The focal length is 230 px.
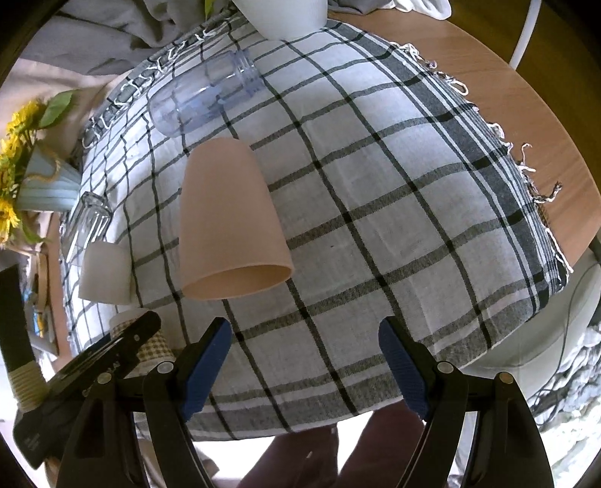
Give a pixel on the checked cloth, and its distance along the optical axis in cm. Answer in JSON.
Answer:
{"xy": [377, 225], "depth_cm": 16.4}

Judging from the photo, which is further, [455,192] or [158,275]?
[158,275]

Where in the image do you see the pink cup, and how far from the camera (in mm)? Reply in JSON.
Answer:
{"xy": [229, 225], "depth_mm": 123}

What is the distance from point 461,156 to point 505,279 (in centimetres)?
10.8

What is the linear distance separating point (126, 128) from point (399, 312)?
490mm

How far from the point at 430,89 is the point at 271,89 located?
0.562ft

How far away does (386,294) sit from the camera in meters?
0.153

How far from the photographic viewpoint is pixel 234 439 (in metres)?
0.159

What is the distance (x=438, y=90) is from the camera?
169 millimetres

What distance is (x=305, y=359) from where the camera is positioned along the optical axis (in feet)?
0.520

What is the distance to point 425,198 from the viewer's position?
0.158 metres

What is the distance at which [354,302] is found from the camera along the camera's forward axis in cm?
15.8

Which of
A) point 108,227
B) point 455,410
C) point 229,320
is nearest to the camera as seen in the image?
point 455,410

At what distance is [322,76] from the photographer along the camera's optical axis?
20.7cm

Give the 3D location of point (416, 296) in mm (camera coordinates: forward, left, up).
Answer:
(147, -81, -36)

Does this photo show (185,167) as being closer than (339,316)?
No

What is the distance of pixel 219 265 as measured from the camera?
113mm

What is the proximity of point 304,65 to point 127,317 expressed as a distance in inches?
12.45

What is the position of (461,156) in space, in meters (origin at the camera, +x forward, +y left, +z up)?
(0.156, -0.137, 0.077)
